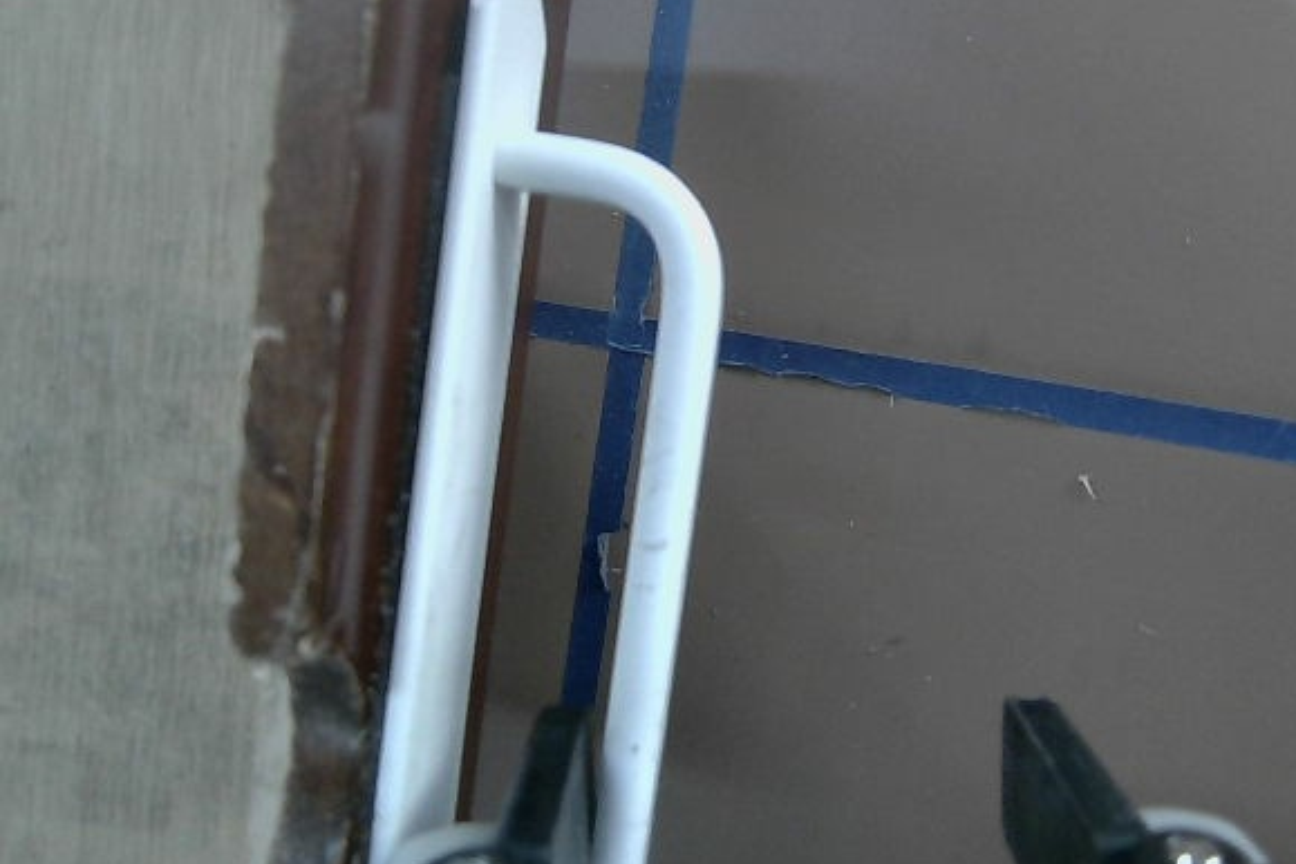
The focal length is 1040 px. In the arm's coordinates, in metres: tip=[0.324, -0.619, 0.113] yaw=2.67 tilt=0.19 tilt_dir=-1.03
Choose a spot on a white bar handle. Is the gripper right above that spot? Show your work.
White bar handle: pixel (672, 397)
Going straight down, the gripper lands at: (841, 597)
Gap right in the image ≈ -0.012 m
Gap up in the image ≈ 0.056 m
Image right, in the arm's axes = (cos(yaw), sin(yaw)) = (cos(2.67), sin(2.67)) = (-0.891, 0.454)
Image up, in the arm's axes = (-sin(yaw), cos(yaw)) = (-0.454, -0.891)
Move = gap right × image right + gap up × image up = -0.012 × (-0.891, 0.454) + 0.056 × (-0.454, -0.891) = (-0.015, -0.055) m
New position = tip + move = (0.324, -0.619) + (-0.015, -0.055) = (0.309, -0.674) m
Length of the move = √((-0.015)² + (-0.055)²) = 0.057 m
Lined up (within 0.02 m)? 0.057 ≥ 0.02, so no
